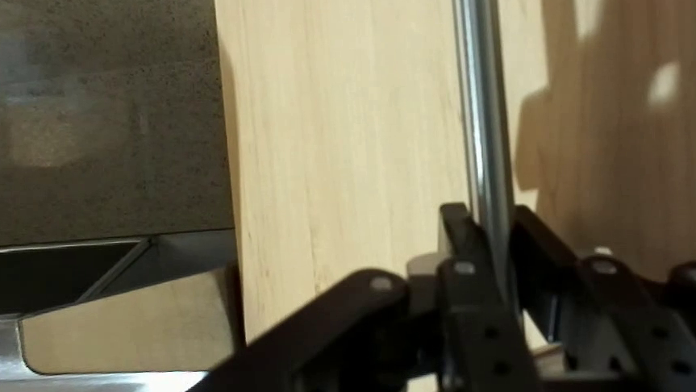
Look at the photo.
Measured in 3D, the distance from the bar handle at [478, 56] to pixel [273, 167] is 13 inches.
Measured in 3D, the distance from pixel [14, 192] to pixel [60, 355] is 23 inches.
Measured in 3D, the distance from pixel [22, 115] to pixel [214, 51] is 12 inches.
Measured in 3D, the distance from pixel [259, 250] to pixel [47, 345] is 6 inches.
